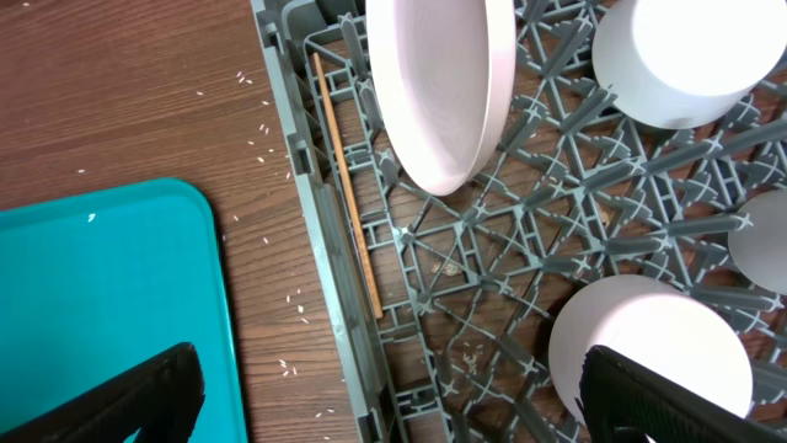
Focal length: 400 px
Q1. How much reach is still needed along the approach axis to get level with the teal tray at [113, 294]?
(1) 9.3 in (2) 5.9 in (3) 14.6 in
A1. (1)

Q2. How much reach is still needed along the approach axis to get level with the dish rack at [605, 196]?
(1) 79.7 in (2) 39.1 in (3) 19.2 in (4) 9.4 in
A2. (4)

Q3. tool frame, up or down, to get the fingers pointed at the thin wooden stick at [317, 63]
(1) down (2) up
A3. (2)

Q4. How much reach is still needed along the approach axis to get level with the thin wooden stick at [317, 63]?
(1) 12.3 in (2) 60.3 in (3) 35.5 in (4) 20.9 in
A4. (1)

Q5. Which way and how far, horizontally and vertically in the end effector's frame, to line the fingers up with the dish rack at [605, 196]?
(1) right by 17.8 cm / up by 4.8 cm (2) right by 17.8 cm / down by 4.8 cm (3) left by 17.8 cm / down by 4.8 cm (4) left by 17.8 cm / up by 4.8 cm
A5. (2)

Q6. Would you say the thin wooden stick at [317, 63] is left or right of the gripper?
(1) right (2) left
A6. (2)

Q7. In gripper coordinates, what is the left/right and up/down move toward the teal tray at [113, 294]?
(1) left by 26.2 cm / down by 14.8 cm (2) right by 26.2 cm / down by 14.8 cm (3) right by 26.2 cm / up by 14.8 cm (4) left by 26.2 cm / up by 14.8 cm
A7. (1)

